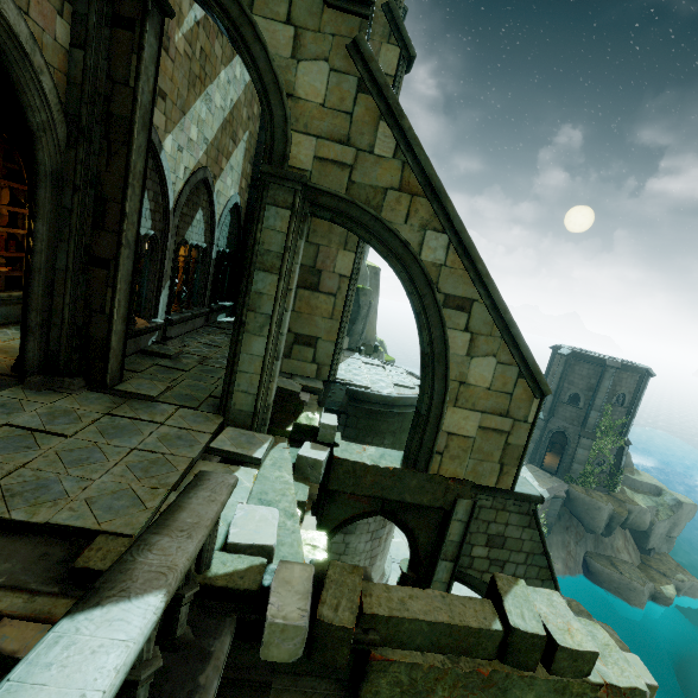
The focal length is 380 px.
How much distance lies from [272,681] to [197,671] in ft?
4.41

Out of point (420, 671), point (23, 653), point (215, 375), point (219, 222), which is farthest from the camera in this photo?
point (219, 222)

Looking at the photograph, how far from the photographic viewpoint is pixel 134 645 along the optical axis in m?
1.62

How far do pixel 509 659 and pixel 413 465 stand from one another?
4.15 meters

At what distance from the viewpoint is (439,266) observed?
23.0 feet

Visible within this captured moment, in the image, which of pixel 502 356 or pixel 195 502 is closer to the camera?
pixel 195 502

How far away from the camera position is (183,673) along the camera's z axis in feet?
9.17

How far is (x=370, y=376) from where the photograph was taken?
13894 mm

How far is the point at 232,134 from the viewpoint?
14542 mm

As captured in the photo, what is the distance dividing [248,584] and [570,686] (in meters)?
3.45

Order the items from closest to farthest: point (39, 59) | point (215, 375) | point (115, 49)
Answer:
1. point (39, 59)
2. point (115, 49)
3. point (215, 375)

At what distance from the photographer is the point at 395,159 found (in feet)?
21.8

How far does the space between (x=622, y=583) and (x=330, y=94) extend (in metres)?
32.3

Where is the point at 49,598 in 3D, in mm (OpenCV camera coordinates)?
(-2554, 2135, 3305)

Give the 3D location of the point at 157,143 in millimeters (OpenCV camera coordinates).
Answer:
(-4552, -4914, 9250)

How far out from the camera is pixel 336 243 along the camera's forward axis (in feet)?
35.9

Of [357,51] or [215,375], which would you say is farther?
[215,375]

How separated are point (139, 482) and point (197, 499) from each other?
245 centimetres

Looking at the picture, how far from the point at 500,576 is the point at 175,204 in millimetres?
11626

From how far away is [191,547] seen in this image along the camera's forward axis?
239 cm

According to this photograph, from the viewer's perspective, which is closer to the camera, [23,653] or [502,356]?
[23,653]

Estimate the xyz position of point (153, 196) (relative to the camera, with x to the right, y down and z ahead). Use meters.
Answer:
(-4.95, -3.88, 9.85)

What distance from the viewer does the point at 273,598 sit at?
3.50 meters
